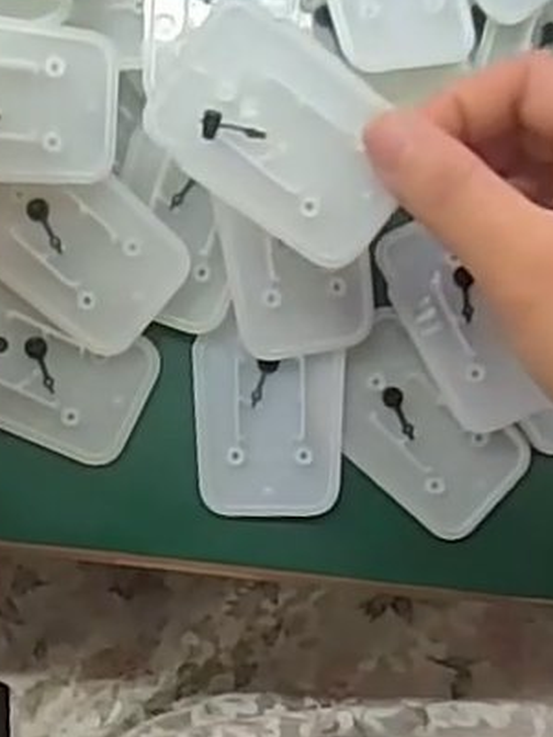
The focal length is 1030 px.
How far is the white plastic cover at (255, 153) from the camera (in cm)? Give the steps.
Endpoints: (176, 50), (394, 213)
Real size ~ 7.1 cm
Size in the image = sqrt((394 - 176)**2 + (213 - 50)**2) = 272 px
Depth = focal length * real size / size in the image = 1030 * 7.1 / 272 = 26.9 cm
